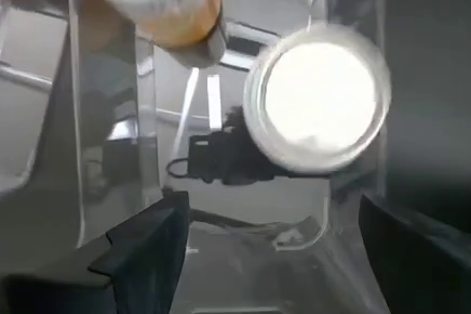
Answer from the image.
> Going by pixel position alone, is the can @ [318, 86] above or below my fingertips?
The can @ [318, 86] appears above the fingertips in the shot.
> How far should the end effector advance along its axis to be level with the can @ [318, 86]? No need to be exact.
Roughly 5 centimeters ahead of the tips.
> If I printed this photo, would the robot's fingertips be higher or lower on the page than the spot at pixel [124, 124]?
The robot's fingertips are lower in the photo.
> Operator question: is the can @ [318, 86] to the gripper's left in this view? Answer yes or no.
No
